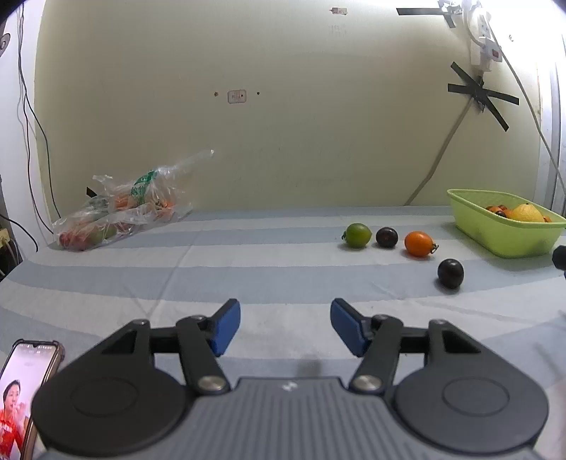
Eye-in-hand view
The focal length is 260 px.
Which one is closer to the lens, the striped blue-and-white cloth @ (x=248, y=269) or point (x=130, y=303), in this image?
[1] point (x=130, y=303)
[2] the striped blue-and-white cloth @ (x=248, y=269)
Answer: 1
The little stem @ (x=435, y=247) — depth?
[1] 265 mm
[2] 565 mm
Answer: 1
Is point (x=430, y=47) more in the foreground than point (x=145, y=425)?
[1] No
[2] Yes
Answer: 1
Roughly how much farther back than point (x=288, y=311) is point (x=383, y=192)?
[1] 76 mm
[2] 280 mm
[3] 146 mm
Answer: 2
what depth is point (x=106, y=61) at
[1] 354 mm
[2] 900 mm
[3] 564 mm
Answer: 1
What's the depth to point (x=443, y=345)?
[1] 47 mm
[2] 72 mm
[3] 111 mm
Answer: 2
